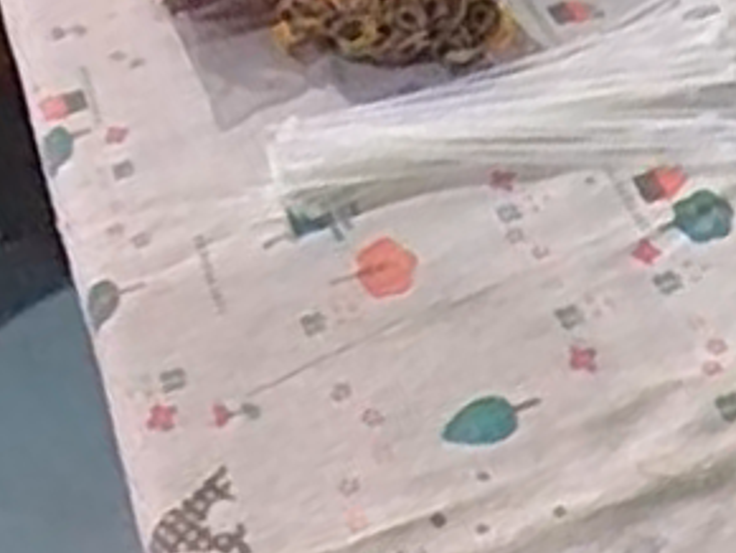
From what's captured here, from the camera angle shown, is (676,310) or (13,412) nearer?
(676,310)

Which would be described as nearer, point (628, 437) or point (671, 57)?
point (628, 437)

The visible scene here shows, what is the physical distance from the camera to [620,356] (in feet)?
1.39

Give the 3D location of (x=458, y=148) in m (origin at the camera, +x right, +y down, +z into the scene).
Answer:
(0.027, -0.039, 0.484)

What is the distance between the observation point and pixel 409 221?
0.47 meters

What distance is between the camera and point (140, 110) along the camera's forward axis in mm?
529

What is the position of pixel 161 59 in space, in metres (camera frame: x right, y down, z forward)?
(-0.070, -0.074, 0.547)

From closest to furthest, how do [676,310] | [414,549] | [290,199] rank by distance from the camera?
[414,549]
[676,310]
[290,199]

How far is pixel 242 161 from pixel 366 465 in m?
0.13

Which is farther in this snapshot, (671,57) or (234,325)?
(671,57)

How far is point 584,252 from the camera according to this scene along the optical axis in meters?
0.45

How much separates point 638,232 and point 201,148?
0.473 ft

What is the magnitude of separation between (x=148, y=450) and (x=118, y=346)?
0.135ft

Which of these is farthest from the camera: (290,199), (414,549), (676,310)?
(290,199)

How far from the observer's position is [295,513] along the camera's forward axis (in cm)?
40.1

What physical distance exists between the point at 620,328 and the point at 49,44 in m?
0.24

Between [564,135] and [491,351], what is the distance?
8.6cm

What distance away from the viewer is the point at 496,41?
518 millimetres

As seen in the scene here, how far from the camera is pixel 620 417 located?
40.7 centimetres

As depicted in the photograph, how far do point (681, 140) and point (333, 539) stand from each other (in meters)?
0.17

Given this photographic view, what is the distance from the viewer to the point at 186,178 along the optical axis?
1.637ft

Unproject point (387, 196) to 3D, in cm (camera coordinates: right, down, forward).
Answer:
(0.6, -2.4, 47.9)

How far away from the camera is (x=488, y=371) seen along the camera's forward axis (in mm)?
422
